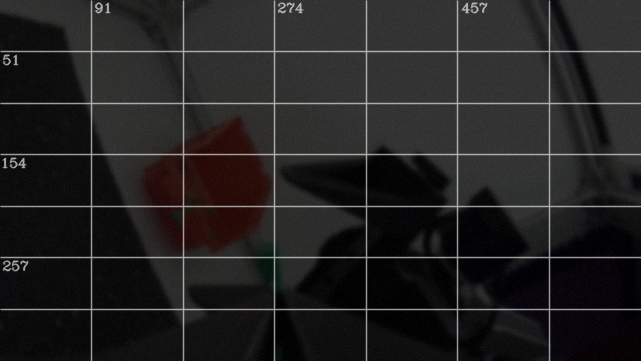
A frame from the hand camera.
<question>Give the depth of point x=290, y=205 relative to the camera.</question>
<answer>Somewhere near 87.3 cm.</answer>
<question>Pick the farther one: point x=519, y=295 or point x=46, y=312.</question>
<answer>Looks like point x=519, y=295.</answer>
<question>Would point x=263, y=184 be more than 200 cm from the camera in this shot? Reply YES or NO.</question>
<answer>NO</answer>
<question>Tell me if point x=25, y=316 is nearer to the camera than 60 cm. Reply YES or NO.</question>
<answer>YES</answer>
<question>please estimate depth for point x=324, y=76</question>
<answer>83.8 cm.</answer>
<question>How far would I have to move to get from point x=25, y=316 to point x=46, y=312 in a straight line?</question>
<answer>Close to 2.6 cm.</answer>
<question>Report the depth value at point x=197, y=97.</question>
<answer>Around 84.4 cm.</answer>
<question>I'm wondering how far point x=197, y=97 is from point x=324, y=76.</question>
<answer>About 26.2 cm, straight-line.</answer>
